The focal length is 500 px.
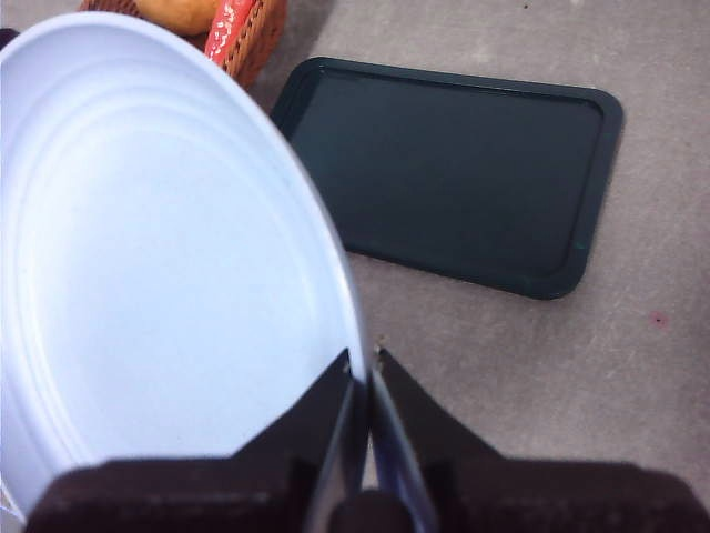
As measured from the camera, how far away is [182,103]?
14.7 cm

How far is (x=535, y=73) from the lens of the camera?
389 millimetres

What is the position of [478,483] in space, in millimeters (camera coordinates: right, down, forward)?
(13, 24, 55)

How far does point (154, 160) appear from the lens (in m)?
0.16

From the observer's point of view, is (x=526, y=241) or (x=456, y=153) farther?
(x=456, y=153)

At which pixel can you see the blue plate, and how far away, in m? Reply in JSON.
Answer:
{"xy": [166, 254], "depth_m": 0.167}

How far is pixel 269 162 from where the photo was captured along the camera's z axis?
0.14 metres

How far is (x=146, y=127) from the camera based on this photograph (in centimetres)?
15.8

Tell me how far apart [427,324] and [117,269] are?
20.7 cm

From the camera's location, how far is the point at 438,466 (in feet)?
0.22

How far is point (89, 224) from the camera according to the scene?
0.587 feet

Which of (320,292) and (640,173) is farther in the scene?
(640,173)

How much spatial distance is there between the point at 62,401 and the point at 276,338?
10.3 centimetres

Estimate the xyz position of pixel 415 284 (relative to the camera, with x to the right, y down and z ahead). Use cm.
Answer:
(3.6, 1.4, 34.7)

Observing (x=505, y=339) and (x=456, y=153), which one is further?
(x=456, y=153)

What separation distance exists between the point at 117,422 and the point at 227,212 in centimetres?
9.7

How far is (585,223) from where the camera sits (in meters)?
0.33

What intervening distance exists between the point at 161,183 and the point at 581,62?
34.5 centimetres
